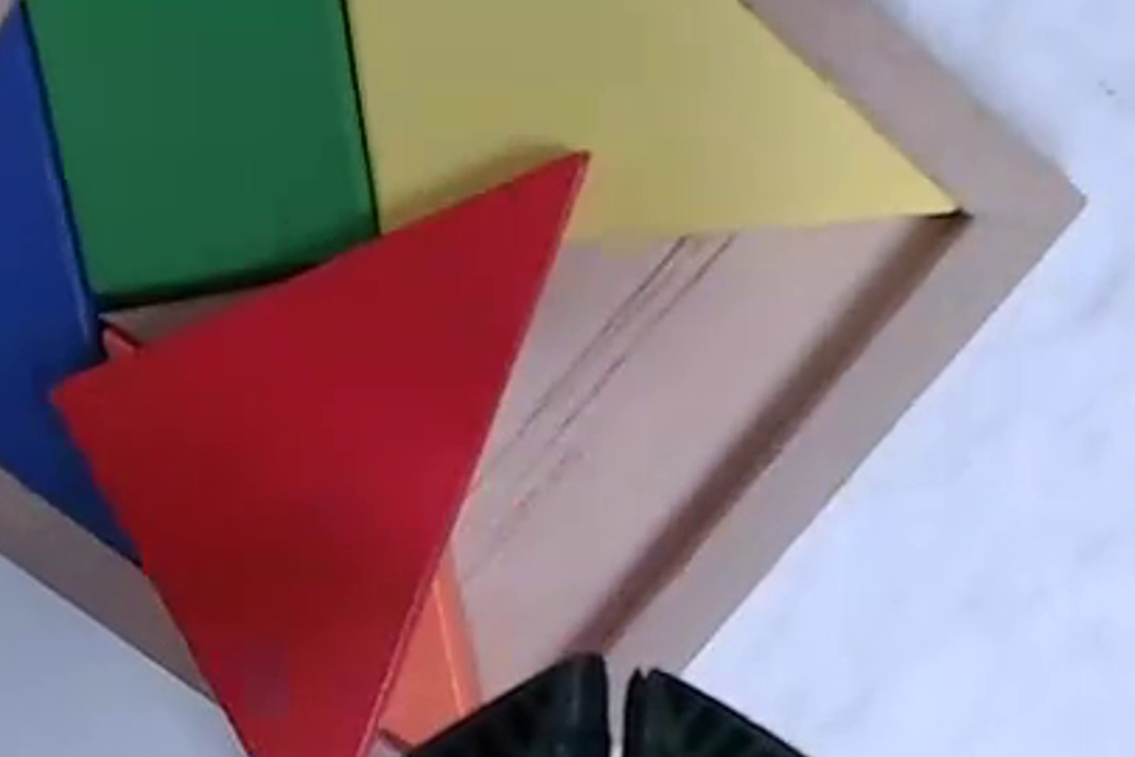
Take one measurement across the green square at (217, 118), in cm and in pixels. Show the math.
Physical size ~ 3.5 cm
Edges: (59, 145), (357, 96)
Size in pixels = sqrt((357 - 59)**2 + (145 - 96)**2) = 302 px
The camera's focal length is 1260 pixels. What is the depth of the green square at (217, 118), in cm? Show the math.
Depth = focal length * physical size / size in pixels = 1260 * 3.5 / 302 = 14.6 cm
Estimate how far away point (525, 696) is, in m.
0.123
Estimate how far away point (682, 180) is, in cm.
15.1
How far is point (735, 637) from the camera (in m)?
0.174
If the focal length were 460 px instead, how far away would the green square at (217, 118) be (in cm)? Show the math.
Depth = focal length * physical size / size in pixels = 460 * 3.5 / 302 = 5.3 cm
